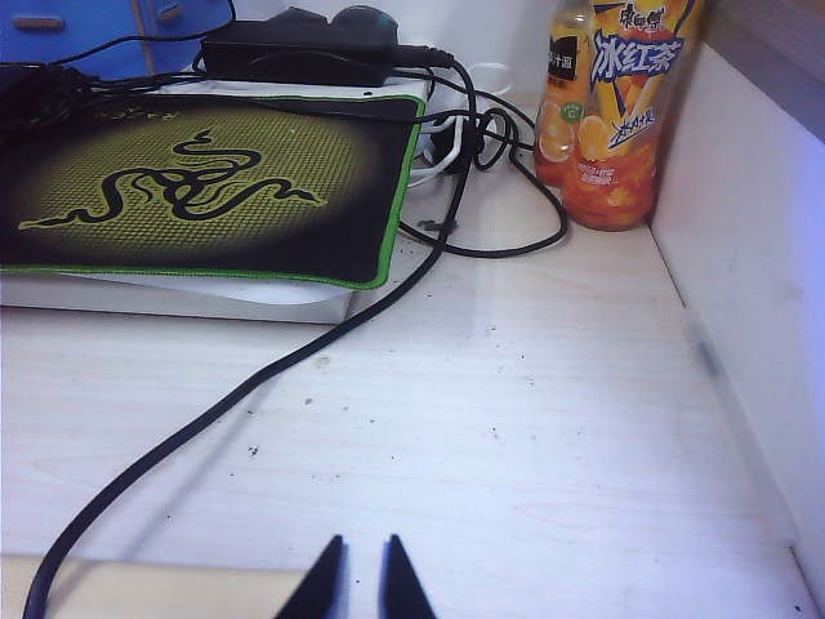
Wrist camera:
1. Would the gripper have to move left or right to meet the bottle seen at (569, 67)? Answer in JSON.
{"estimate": "right"}
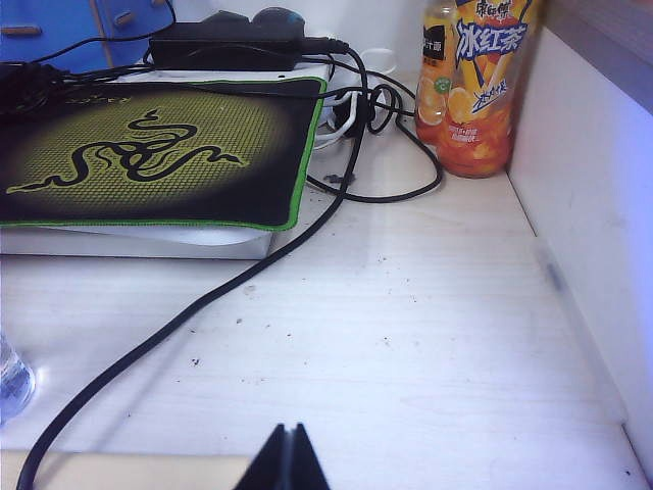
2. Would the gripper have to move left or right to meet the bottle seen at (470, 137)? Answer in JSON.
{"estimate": "right"}
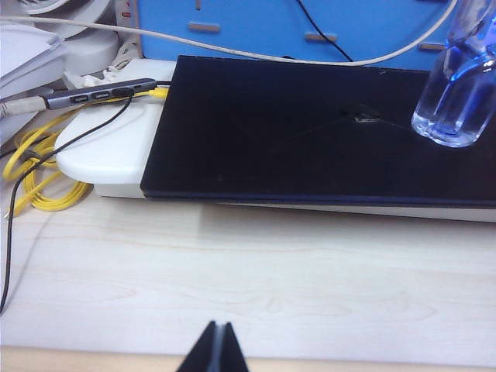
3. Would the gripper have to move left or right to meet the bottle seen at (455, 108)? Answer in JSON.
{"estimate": "right"}
